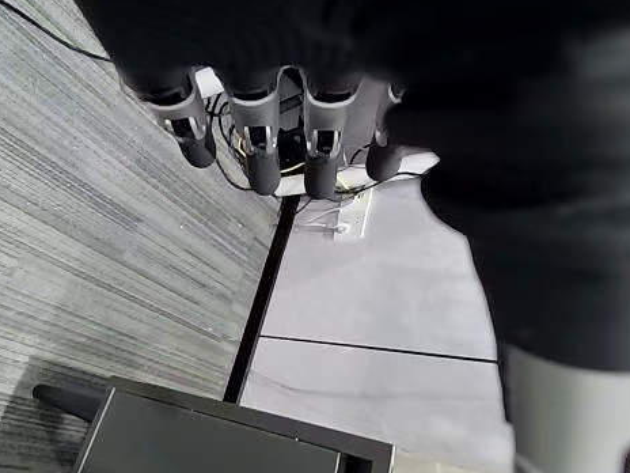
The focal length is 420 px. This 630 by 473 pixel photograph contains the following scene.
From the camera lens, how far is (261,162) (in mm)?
168

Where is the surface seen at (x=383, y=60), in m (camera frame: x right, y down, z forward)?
(0.011, -0.028, 0.068)

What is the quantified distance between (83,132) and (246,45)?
0.777m

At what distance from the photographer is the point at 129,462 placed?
1.565 ft

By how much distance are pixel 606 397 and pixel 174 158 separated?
2.986 feet

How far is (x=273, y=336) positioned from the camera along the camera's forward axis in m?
0.990

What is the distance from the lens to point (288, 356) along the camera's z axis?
3.122 feet

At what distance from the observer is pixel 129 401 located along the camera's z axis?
519 mm

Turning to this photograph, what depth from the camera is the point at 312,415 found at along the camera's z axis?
0.874 metres

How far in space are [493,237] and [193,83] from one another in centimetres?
8.9

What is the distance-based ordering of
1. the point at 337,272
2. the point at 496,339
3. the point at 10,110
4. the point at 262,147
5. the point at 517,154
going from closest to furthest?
the point at 517,154
the point at 496,339
the point at 262,147
the point at 10,110
the point at 337,272

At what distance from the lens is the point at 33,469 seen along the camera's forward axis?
66.5cm

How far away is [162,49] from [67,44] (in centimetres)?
78.9

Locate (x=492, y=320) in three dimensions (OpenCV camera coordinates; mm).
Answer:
(37, 18, 90)

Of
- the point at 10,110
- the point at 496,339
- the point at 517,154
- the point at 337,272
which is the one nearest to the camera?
the point at 517,154

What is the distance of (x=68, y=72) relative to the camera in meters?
0.706

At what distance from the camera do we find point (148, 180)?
84.5cm

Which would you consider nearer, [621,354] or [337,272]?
[621,354]

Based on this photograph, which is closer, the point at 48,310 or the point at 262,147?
the point at 262,147

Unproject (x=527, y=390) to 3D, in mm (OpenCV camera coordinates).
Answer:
(45, 33, 92)

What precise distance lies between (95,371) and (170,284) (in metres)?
0.218

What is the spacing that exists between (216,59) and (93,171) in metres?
0.770

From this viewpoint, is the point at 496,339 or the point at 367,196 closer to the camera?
the point at 496,339
